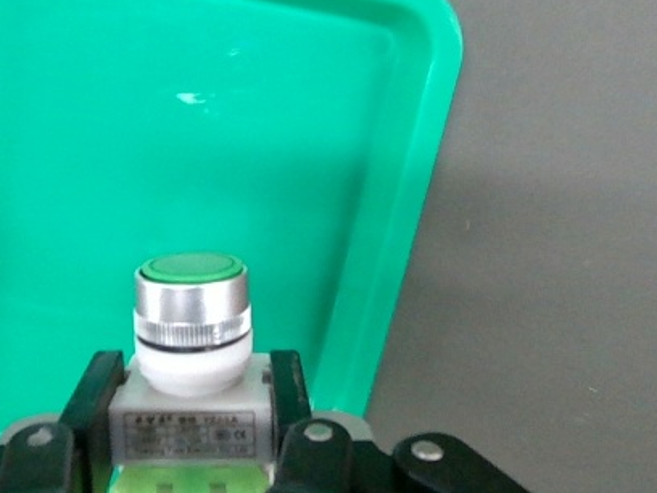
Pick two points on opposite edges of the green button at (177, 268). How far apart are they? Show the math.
Real size ~ 2.4 cm
Edges: (140, 268), (243, 268)
Size in the image = 243 - 140 = 103 px
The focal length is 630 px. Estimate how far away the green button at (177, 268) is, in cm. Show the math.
Depth = focal length * real size / size in the image = 630 * 2.4 / 103 = 14.7 cm
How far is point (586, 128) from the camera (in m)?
0.328
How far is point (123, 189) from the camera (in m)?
0.341
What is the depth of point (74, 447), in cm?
12.1
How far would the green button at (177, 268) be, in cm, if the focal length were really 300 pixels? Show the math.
Depth = focal length * real size / size in the image = 300 * 2.4 / 103 = 7.0 cm
